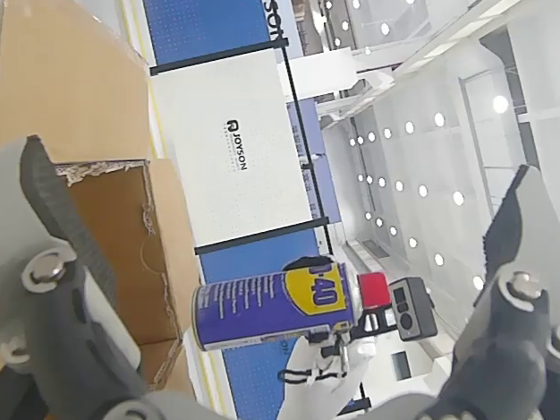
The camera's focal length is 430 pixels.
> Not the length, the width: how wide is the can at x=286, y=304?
61 millimeters.
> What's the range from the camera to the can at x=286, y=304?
410 millimeters.
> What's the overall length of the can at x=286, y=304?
160 millimeters.
